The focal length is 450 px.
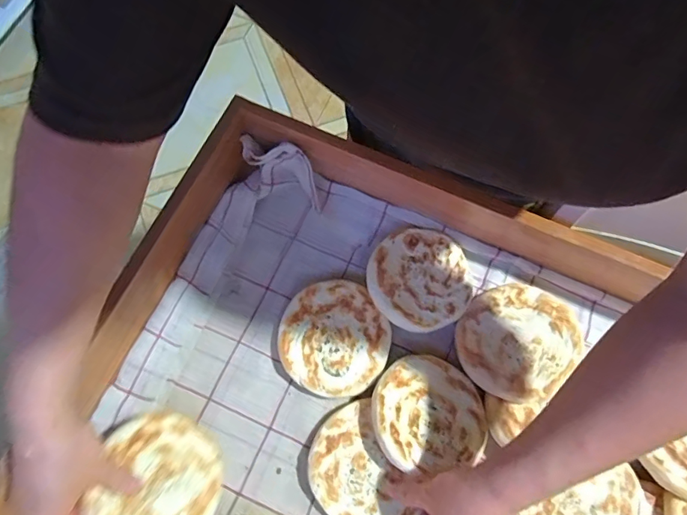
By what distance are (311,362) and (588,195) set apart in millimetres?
321

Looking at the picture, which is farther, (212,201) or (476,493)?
(212,201)

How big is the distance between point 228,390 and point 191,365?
2.03 inches

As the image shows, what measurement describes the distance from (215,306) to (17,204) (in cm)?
24.9

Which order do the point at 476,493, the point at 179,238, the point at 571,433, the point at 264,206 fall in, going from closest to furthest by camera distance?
the point at 571,433, the point at 476,493, the point at 179,238, the point at 264,206

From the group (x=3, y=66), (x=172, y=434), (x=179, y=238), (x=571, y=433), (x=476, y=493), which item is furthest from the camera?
(x=3, y=66)

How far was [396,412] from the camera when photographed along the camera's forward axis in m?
0.45

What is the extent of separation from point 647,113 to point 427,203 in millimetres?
342

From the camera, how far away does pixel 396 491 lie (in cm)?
44.6

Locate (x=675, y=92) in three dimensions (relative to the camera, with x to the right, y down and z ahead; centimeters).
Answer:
(14.1, -7.1, 19.4)

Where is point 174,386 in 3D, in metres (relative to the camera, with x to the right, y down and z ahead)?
(-0.188, 0.143, 0.499)

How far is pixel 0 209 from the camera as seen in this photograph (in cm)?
144.4

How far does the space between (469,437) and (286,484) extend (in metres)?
0.20

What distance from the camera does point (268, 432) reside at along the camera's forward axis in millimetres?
487

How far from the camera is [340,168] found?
1.798ft

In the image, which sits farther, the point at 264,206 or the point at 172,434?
the point at 264,206

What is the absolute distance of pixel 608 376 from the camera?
32.4 cm

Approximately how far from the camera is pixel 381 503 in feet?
1.47

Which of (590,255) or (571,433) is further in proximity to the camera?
(590,255)

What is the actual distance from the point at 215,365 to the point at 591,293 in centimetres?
43.8

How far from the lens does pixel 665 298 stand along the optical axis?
31.5 centimetres

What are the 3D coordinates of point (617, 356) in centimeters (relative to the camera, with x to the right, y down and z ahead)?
(19.6, 7.1, 32.5)

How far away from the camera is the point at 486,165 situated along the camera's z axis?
0.28 metres
